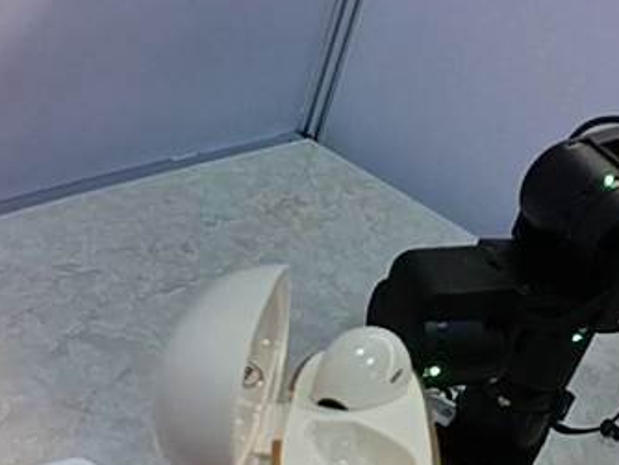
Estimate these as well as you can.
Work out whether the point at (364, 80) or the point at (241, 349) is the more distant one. The point at (364, 80)
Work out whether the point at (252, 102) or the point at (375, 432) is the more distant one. The point at (252, 102)
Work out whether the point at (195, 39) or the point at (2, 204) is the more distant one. The point at (195, 39)
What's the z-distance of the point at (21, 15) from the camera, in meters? 0.557 m
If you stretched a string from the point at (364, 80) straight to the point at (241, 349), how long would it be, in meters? 0.958 m
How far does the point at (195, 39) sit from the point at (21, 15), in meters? 0.255 m
